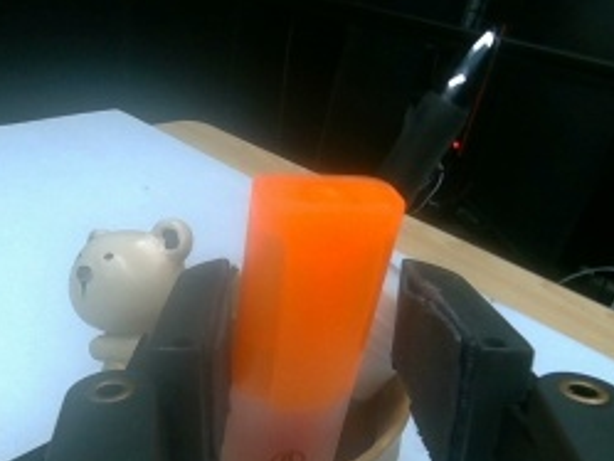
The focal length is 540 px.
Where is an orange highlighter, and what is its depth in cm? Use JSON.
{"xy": [321, 218], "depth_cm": 7.3}
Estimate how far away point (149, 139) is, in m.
0.465
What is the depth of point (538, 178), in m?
1.515
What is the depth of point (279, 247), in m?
0.075
